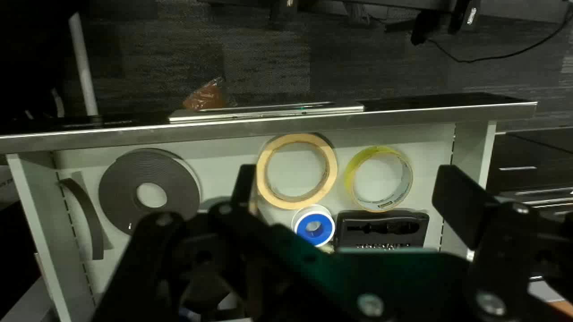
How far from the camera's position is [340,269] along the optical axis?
76 millimetres

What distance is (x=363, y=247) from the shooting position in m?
0.479

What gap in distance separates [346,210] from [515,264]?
39.5 cm

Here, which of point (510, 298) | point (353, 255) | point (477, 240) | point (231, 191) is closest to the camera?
point (510, 298)

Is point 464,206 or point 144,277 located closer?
point 144,277

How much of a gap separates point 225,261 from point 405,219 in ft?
1.328

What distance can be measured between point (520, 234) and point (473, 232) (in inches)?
1.46

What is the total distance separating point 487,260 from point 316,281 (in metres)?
0.045

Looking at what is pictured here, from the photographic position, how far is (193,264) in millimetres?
113

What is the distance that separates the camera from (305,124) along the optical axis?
353 mm

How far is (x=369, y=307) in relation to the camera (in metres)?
0.066

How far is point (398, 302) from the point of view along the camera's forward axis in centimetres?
7.6

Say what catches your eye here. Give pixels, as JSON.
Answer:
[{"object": "carpet", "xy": [263, 57]}, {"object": "open drawer", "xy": [403, 117]}]

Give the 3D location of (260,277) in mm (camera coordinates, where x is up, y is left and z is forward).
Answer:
(-34, 8, 97)

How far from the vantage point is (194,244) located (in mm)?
110

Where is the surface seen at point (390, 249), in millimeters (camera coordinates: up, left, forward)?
(-128, -151, 484)

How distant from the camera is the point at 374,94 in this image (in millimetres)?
1566

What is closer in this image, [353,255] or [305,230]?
[353,255]
